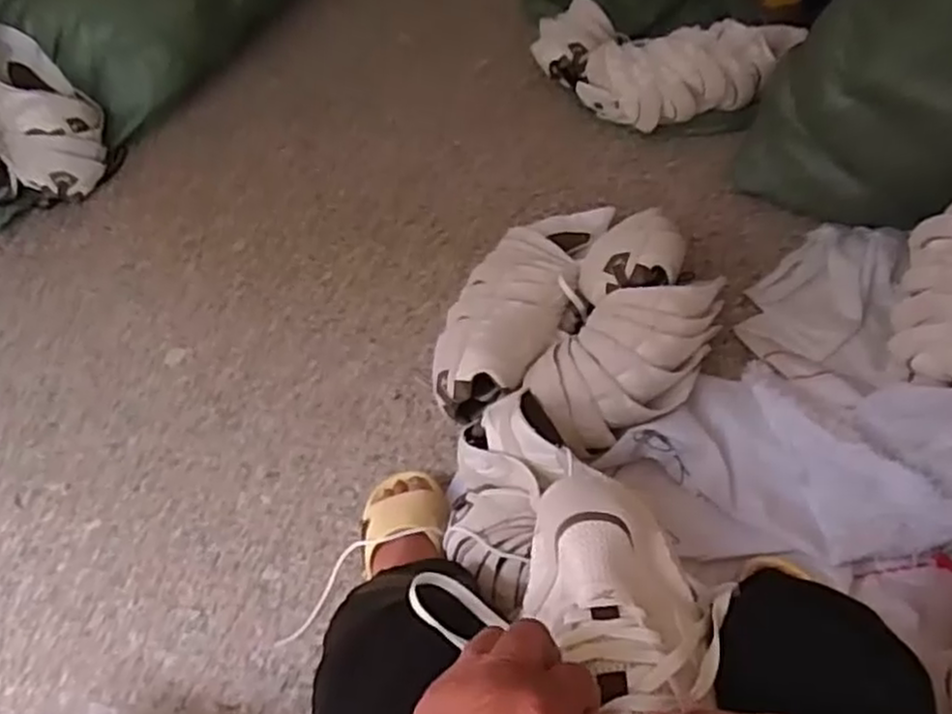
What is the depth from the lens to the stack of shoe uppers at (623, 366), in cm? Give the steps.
Opposite edges: (544, 413), (724, 280)
True span parallel to the image plane ≈ 29.5 cm
Apparent span = sqrt((724 - 544)^2 + (413 - 280)^2) = 224 px
Focal length ≈ 740 px
Depth = focal length * true span / apparent span = 740 * 29.5 / 224 = 97.5 cm
